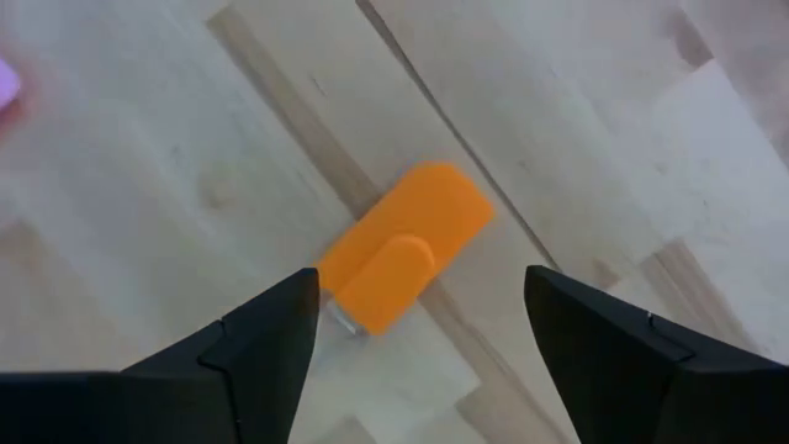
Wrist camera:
the orange box cutter from gripper fingertips: 0.026 m.
